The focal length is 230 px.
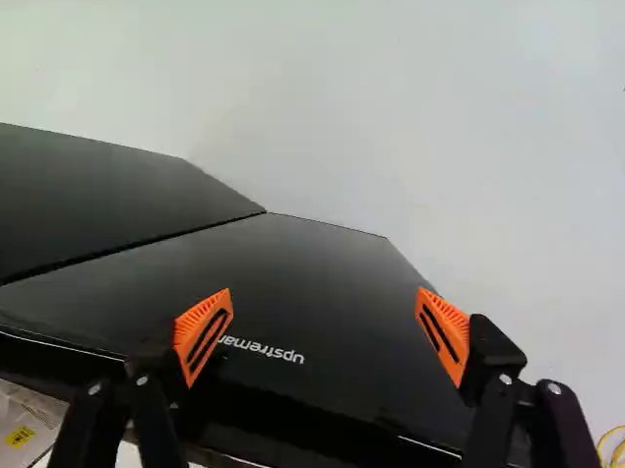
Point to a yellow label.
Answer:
(18, 438)

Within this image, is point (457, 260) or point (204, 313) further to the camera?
point (457, 260)

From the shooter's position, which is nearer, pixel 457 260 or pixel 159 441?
pixel 159 441

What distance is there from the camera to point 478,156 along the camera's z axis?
0.794 m

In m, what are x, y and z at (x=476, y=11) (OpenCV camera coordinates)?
(0.520, -0.706, 0.725)

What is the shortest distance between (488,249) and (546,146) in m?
0.387

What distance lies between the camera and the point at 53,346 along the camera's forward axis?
0.160 metres

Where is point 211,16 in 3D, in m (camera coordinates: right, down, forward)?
(-0.353, -0.760, 0.845)

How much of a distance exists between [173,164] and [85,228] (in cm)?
55.7

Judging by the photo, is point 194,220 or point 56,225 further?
point 194,220

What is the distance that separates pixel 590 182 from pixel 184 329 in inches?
48.29

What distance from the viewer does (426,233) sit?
856mm

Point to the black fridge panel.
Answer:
(302, 262)

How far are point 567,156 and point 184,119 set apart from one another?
4.486 feet

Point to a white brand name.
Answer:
[262,348]

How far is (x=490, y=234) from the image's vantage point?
825 millimetres

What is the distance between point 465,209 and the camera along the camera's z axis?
82.6 cm

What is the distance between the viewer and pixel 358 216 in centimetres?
88.0

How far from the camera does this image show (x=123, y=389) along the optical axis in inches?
4.11

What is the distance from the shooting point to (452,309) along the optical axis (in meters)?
0.144
